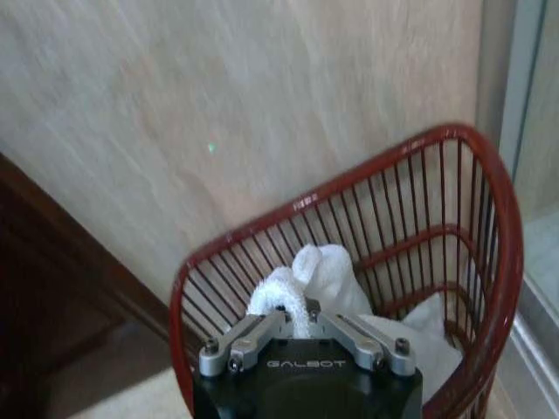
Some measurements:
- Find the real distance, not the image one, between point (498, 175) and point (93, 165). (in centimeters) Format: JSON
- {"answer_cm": 40.3}
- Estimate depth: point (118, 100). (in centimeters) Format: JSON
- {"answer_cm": 27.3}
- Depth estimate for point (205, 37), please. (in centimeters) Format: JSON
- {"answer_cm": 25.1}
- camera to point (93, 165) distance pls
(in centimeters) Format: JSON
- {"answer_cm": 30.7}
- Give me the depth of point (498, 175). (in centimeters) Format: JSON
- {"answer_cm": 25.2}
